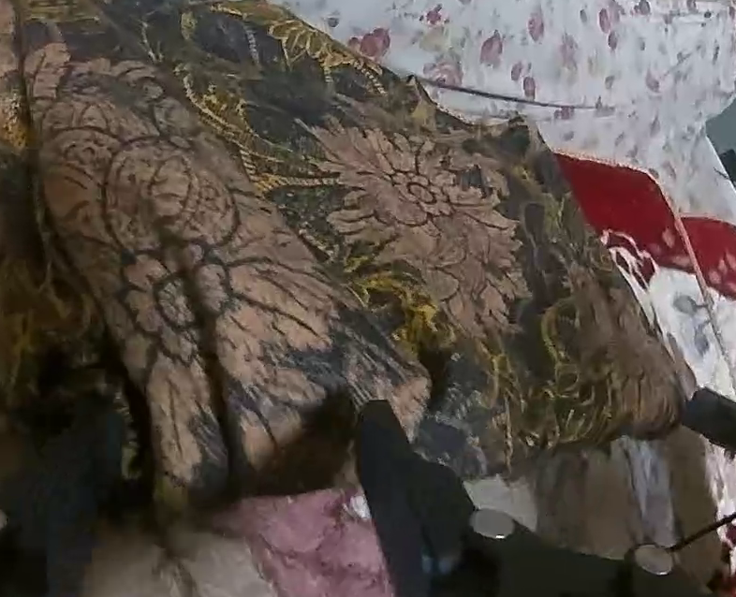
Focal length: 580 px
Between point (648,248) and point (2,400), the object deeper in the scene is point (648,248).
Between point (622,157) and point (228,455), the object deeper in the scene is point (622,157).
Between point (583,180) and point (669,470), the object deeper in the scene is point (583,180).
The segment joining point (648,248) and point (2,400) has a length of 25.8 inches.
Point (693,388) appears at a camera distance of 21.1 inches.
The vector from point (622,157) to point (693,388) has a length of 12.0 inches.
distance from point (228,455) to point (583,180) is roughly 22.6 inches
